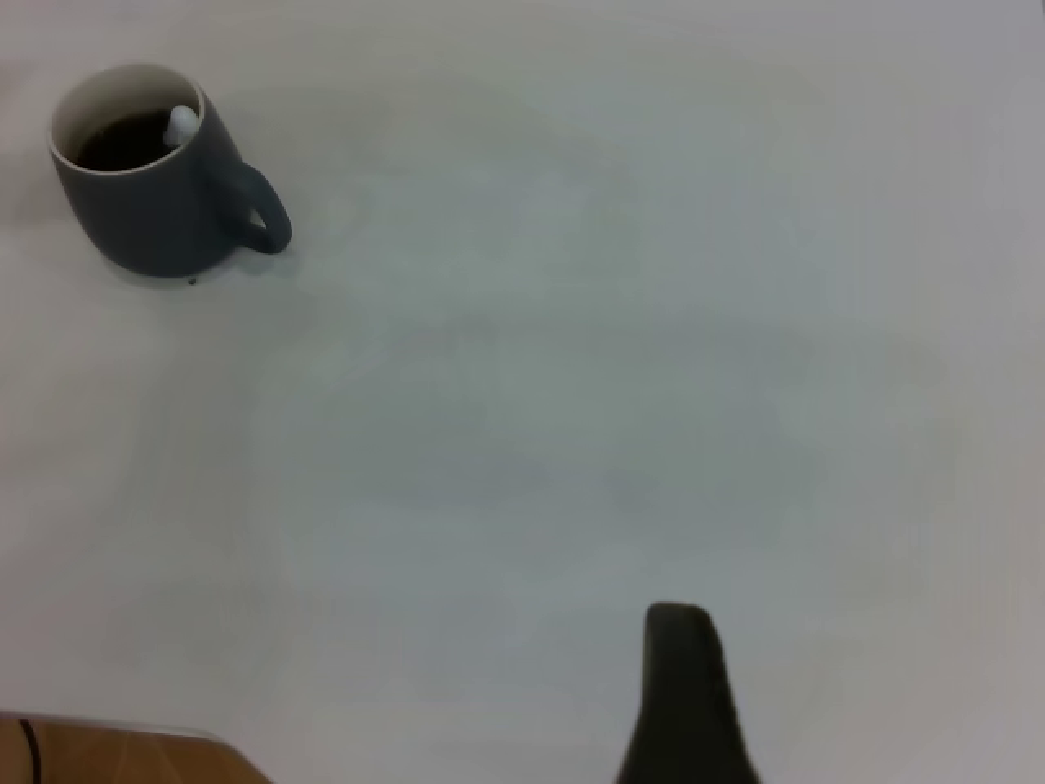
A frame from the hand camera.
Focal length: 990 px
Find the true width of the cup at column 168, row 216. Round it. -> Approximately 9 cm.
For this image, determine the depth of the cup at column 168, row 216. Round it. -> Around 53 cm.
